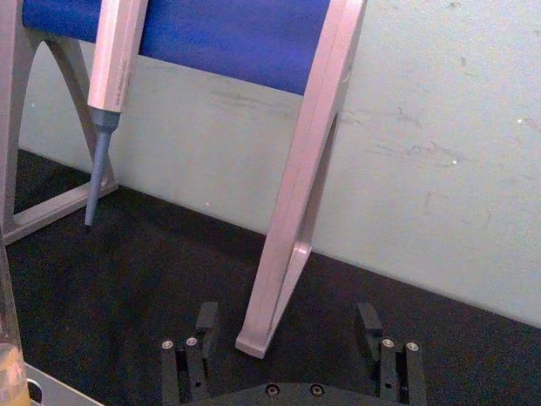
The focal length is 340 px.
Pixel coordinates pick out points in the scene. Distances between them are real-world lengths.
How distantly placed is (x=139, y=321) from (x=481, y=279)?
36.1cm

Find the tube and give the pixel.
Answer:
(6, 365)

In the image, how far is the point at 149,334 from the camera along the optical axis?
0.292m

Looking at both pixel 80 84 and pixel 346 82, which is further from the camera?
pixel 80 84

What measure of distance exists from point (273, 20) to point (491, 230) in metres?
0.303

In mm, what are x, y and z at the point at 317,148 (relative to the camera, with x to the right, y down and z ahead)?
(33, -38, 239)

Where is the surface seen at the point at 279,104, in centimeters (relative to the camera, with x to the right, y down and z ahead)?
(1.0, -11.0, 38.1)

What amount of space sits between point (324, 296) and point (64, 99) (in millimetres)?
436

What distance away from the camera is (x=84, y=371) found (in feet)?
0.844

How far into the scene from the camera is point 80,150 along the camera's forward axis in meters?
0.504

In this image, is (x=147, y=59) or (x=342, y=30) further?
(x=147, y=59)

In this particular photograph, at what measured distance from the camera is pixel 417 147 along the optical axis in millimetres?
348

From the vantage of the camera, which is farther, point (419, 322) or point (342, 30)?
point (419, 322)

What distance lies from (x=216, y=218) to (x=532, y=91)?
1.193ft

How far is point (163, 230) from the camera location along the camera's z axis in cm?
41.9

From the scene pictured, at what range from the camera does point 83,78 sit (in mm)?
373

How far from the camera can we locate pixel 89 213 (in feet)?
0.951

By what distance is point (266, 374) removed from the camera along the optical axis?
278 mm
